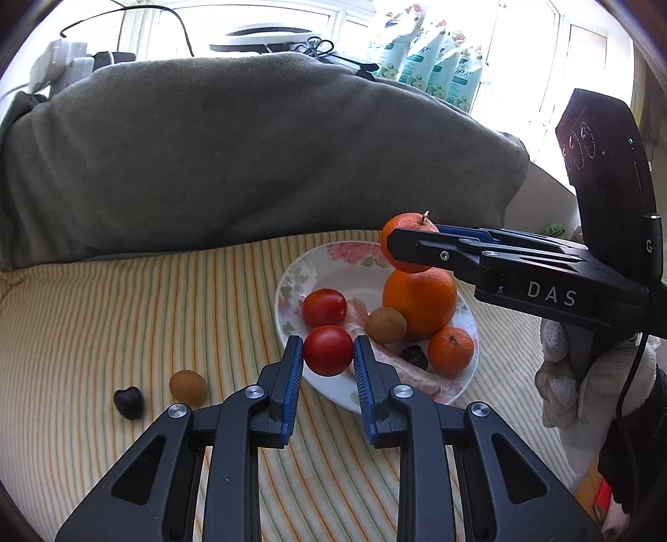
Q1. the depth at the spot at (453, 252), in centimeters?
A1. Depth: 11.3 cm.

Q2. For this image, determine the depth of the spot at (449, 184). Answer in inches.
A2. I'd estimate 12.2 in.

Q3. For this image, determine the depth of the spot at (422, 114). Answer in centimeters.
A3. 22.8 cm from the camera.

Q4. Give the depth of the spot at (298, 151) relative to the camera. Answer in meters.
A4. It's about 0.210 m away.

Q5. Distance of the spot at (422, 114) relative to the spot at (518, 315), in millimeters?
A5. About 283 mm, straight-line.

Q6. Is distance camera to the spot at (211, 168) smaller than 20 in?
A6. yes

